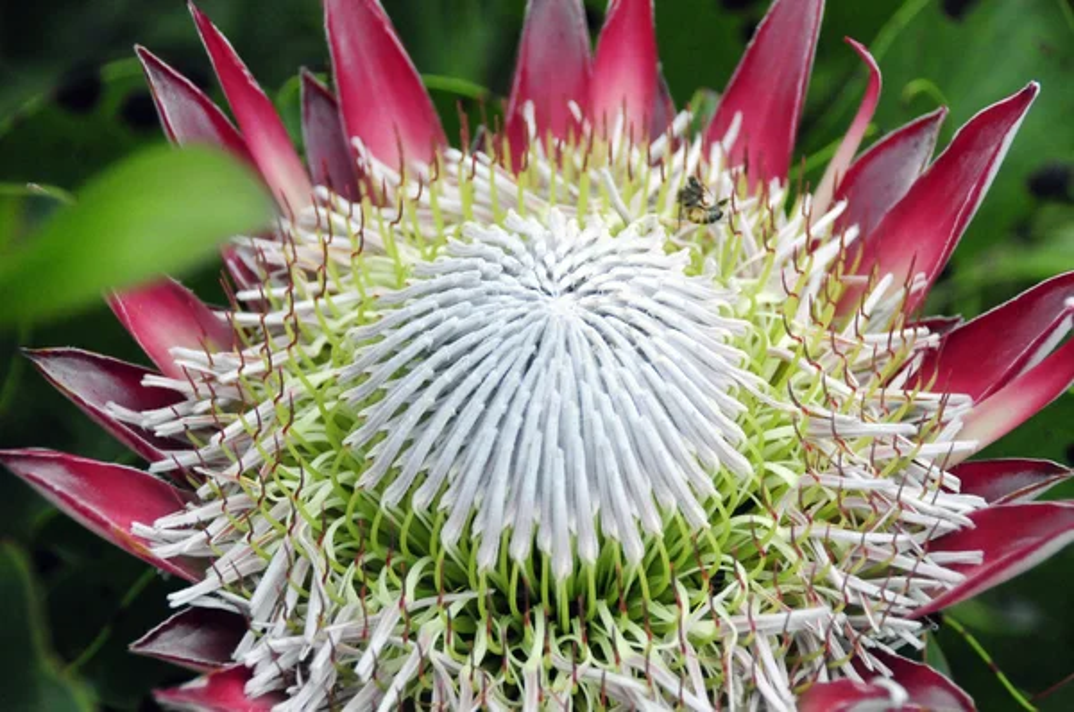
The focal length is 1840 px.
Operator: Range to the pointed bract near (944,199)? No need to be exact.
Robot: 36 cm
